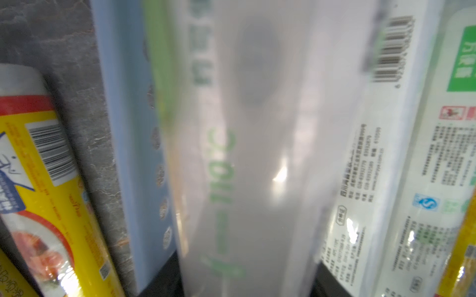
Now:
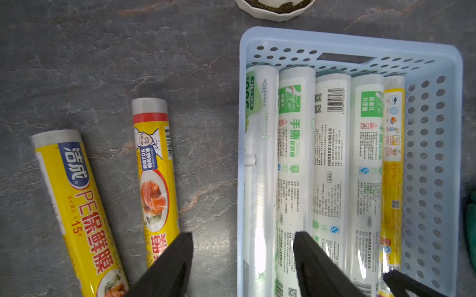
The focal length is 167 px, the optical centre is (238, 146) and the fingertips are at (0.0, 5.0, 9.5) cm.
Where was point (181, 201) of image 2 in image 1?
[114, 232]
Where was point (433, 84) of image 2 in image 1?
out of view
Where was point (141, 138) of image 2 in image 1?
out of view
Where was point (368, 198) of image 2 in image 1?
[422, 250]
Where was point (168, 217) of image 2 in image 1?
[80, 274]
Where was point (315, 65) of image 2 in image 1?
out of view
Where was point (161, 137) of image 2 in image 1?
[18, 149]
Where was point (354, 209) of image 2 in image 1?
[389, 263]
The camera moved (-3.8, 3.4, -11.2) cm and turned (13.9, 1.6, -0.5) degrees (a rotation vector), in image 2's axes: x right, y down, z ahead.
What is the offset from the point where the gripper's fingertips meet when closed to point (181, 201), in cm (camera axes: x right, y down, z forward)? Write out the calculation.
Match in image 1: (114, 232)
Lens distortion: small
With the camera's turn undone = (114, 232) rotated by (-13.9, -1.6, 0.5) degrees = (82, 294)
Parallax in x = 82 − 181 = -99 px
Pixels from centre = 82 − 238 = -156 px
Depth = (focal length × move right − pixels from centre × move ahead) / parallax = (167 × (-3.8) − (-156) × (-11.2)) / (-99) = (-634.6 − 1747.2) / (-99) = -2381.8 / (-99) = 24.1 cm
Right of the camera ≈ -8.3 cm
Down from the camera ≈ 7.5 cm
Offset = (right, down, depth) − fingertips = (-8.3, 7.5, 24.1) − (0.0, 5.0, 9.5) = (-8.3, 2.5, 14.6) cm
Between the fingers? no
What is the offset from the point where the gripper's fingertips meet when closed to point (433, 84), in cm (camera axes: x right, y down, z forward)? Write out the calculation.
Match in image 1: out of view, so can't triangulate
Estimated depth ≈ 18.9 cm
Right of the camera ≈ 22.1 cm
Down from the camera ≈ -6.6 cm
Offset = (right, down, depth) − fingertips = (22.1, -6.6, 18.9) − (0.0, 5.0, 9.5) = (22.1, -11.6, 9.4) cm
Between the fingers? no
